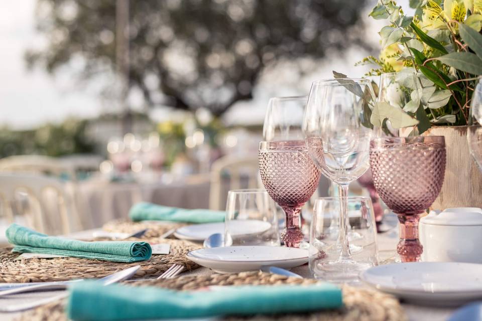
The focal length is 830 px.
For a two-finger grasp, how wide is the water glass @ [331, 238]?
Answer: 7.6 cm.
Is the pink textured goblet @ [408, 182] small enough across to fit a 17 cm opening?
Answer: Yep.
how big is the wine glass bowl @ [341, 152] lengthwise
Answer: 22.7 cm.
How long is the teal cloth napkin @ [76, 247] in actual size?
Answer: 18.2 cm.
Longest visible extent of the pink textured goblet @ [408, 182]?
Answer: 14.0 cm.
